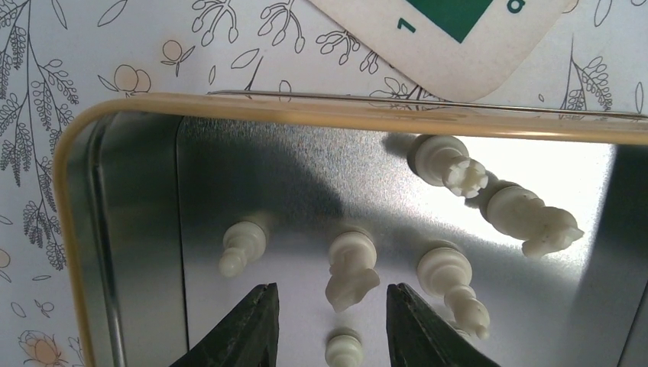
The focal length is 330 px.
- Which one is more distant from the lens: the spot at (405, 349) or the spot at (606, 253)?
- The spot at (606, 253) lies farther out.
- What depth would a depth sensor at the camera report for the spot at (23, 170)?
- It's 12.9 cm away.
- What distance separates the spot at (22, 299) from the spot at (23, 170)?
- My estimate is 6.1 cm.
